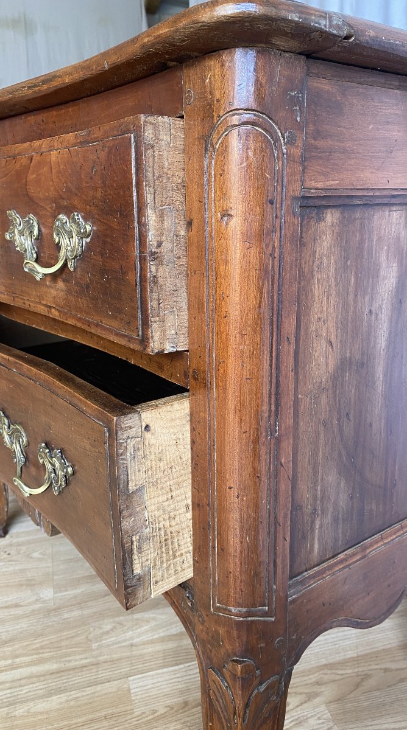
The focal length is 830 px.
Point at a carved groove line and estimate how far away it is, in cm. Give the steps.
Position in the image: (275, 336)
Endpoints: (242, 617), (245, 110)
Apparent span = √((245 − 242)² + (617 − 110)²) = 507 px
Actual span ≈ 49.3 cm
Depth = focal length × actual span / apparent span = 830 × 49.3 / 507 = 80.7 cm
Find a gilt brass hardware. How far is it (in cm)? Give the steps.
Position in the image: (61, 236)
Endpoints: (6, 238), (87, 240)
Apparent span = √((87 − 6)² + (240 − 238)²) = 81 px
Actual span ≈ 9.1 cm
Depth = focal length × actual span / apparent span = 830 × 9.1 / 81 = 93.2 cm
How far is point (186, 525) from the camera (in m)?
0.910
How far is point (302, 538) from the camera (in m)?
0.936
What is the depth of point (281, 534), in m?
0.893
